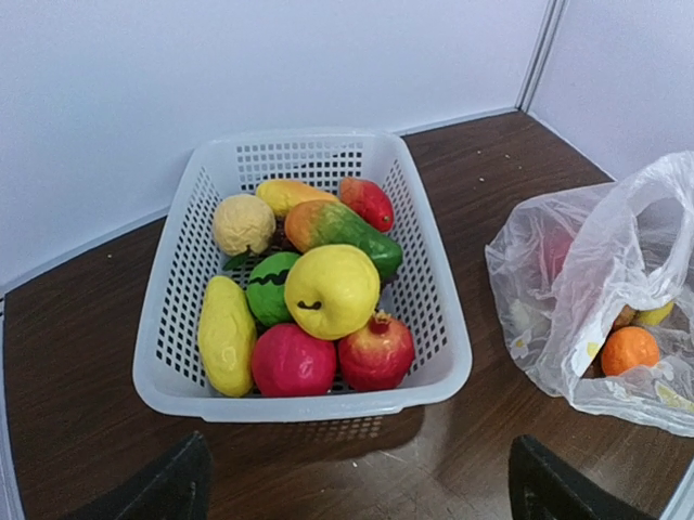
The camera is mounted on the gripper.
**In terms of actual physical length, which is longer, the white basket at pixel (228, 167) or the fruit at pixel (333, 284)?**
white basket

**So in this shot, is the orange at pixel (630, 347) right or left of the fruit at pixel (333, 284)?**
right

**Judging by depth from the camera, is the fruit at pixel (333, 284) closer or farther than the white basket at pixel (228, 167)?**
closer

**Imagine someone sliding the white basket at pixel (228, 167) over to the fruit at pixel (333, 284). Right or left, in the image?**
right

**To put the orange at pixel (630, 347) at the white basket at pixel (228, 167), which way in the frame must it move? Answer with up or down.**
up

